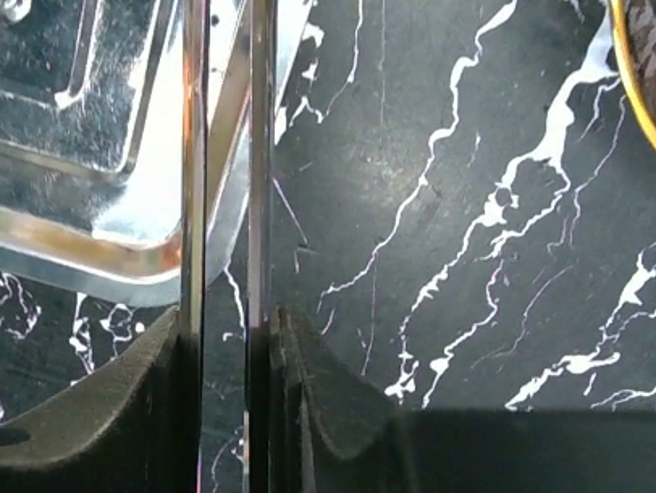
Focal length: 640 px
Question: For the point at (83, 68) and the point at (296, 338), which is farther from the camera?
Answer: the point at (83, 68)

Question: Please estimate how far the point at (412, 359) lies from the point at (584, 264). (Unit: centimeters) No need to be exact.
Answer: 7 centimetres

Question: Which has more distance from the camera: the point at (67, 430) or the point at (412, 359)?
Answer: the point at (412, 359)

